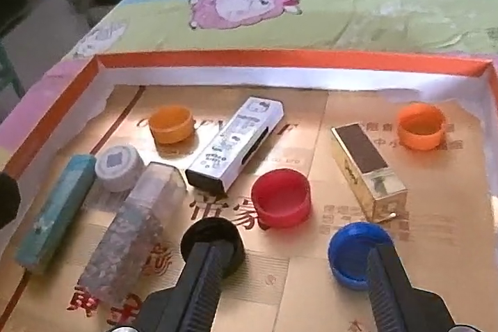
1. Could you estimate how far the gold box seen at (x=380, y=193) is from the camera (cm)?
20.2 cm or so.
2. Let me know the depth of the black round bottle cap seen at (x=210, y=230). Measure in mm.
I'd say 205 mm.
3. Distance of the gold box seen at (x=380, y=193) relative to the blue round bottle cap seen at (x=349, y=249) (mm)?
approx 31 mm
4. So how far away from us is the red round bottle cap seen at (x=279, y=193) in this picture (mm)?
Somewhere near 223 mm.
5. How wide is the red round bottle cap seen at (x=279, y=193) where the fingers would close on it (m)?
About 0.030 m.
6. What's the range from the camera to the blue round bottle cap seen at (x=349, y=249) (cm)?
Roughly 19.2 cm.
